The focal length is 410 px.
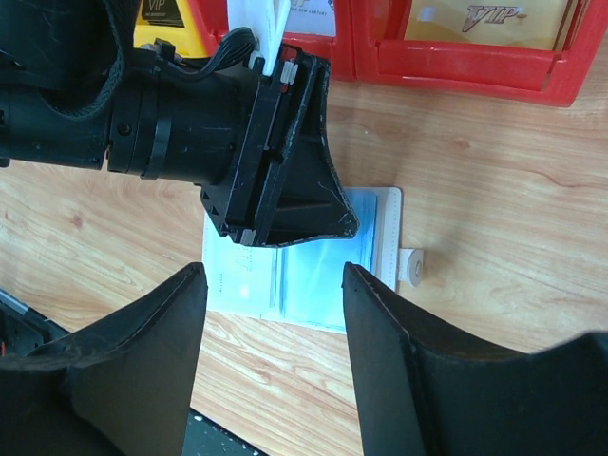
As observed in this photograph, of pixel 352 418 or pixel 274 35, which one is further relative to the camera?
pixel 352 418

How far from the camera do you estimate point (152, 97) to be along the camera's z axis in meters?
0.167

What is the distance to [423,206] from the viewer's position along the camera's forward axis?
0.276 m

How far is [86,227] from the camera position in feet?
1.329

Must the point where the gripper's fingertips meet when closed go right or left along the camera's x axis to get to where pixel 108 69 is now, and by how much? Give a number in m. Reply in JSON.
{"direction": "left", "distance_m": 0.053}

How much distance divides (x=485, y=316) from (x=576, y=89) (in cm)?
13.5

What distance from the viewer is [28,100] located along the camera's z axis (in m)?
0.145

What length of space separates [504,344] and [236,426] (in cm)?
21.2

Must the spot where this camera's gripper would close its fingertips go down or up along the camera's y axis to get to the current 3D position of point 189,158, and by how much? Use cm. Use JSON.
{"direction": "up", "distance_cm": 4.9}

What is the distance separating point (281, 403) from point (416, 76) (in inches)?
9.82

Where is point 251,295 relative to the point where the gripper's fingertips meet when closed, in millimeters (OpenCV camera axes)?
(-24, 36, 169)

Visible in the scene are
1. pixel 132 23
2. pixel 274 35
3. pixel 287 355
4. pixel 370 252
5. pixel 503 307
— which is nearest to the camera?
pixel 132 23

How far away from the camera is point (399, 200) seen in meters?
0.281

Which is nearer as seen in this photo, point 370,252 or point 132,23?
point 132,23

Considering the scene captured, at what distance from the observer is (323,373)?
0.300 metres

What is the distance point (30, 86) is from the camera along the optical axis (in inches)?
5.66

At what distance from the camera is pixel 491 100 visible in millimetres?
261

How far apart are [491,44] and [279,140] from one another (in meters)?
0.152

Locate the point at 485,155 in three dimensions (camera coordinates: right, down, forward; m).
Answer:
(0.113, -0.045, 0.262)

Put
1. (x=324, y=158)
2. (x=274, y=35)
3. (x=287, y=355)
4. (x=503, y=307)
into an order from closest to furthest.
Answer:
1. (x=274, y=35)
2. (x=324, y=158)
3. (x=503, y=307)
4. (x=287, y=355)

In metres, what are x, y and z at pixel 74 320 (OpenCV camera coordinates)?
(-0.242, 0.097, 0.410)

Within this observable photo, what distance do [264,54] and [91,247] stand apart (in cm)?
31.8

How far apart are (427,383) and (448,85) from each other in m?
0.217

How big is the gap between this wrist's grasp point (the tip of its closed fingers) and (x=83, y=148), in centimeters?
9.2

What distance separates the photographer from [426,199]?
27.5cm

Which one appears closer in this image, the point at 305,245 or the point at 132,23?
the point at 132,23

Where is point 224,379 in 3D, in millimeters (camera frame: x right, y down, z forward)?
(-66, 126, 334)
